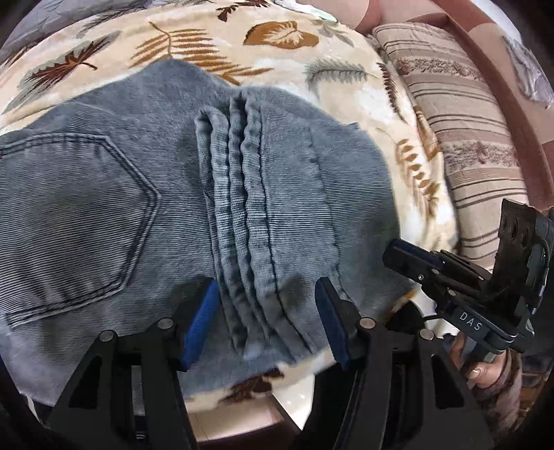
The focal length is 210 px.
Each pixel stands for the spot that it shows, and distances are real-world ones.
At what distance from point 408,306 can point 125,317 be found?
0.966ft

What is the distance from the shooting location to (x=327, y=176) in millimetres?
150

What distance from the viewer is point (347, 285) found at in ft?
0.49

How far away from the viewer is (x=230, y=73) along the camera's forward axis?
0.591 feet

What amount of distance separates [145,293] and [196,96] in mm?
138

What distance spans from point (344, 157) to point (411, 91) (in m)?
0.43

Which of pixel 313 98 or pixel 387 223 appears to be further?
pixel 313 98

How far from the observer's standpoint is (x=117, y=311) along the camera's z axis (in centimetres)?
8.8

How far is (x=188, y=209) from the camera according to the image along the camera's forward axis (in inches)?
4.73

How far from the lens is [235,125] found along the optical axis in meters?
0.12

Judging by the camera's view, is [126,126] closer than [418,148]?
Yes

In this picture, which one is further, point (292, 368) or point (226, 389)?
point (292, 368)

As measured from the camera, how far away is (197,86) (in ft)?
0.43

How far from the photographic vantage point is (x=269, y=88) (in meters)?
0.15

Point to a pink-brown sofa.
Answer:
(491, 45)

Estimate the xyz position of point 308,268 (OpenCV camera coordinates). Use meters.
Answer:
(0.027, 0.027, 0.134)

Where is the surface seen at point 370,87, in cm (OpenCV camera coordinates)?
(19.2, -25.5, 29.6)

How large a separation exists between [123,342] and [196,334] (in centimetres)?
3.2
